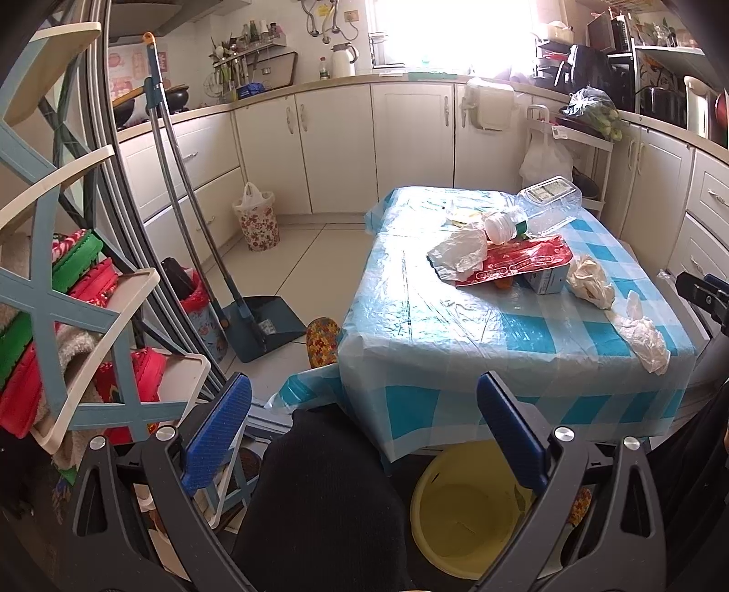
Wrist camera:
### From the viewpoint of this shot, is point (x=212, y=226) under 3000mm away?
(1) No
(2) Yes
(2)

### Quick one: depth of point (x=388, y=312)?
(1) 492mm
(2) 855mm
(3) 283mm
(3)

### Of the two, point (x=449, y=220) and point (x=272, y=232), which one is farther back?
(1) point (x=272, y=232)
(2) point (x=449, y=220)
(1)

